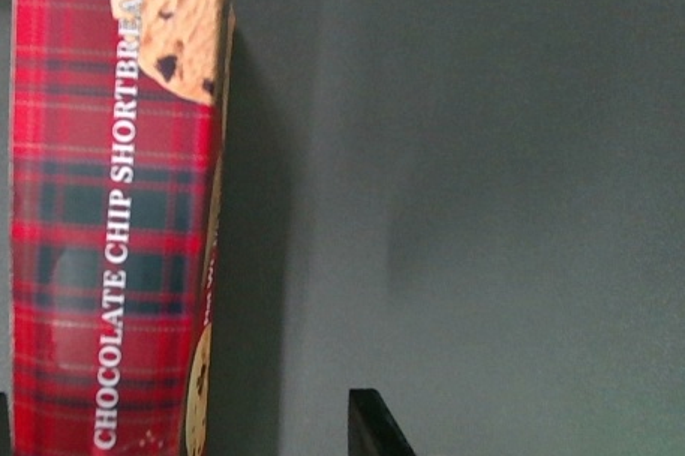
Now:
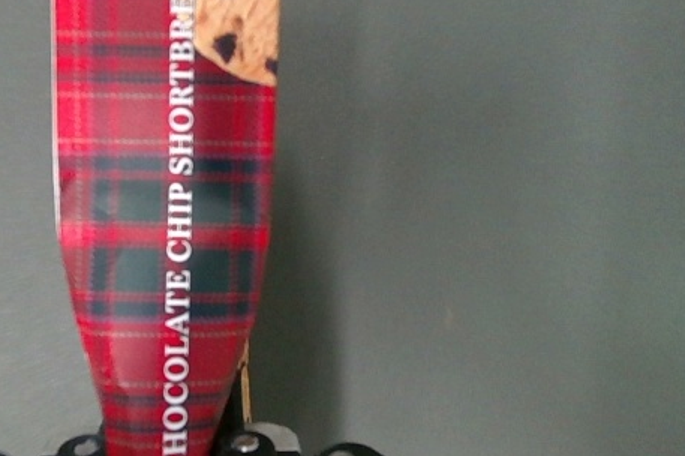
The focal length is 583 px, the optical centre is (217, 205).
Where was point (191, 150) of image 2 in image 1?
moved
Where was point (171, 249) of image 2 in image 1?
moved
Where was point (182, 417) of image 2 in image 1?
moved
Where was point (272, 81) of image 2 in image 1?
moved
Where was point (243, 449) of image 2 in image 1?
on the gripper
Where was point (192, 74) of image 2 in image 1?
moved
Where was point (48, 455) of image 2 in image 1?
on the gripper
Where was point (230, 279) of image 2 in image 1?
moved
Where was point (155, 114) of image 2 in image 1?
moved
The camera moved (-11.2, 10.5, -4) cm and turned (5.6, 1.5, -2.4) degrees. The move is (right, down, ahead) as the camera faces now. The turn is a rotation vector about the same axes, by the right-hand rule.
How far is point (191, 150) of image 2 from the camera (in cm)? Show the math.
Same point in image 1: it moved, so can't triangulate
Estimated depth ≈ 10.4 cm
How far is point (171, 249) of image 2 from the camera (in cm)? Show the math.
Same point in image 1: it moved, so can't triangulate
Estimated depth ≈ 10.5 cm
